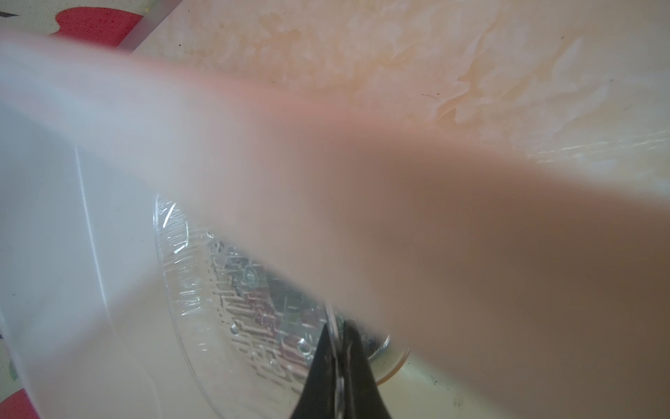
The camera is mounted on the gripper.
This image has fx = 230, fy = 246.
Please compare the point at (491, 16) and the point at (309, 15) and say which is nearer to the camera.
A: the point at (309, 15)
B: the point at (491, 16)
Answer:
B
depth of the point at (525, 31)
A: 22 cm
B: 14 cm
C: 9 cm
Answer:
B
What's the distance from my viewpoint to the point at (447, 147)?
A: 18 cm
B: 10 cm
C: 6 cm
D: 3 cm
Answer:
A
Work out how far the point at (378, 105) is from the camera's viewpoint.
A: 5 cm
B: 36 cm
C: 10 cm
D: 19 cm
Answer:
D
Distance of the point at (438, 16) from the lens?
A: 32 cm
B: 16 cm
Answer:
B
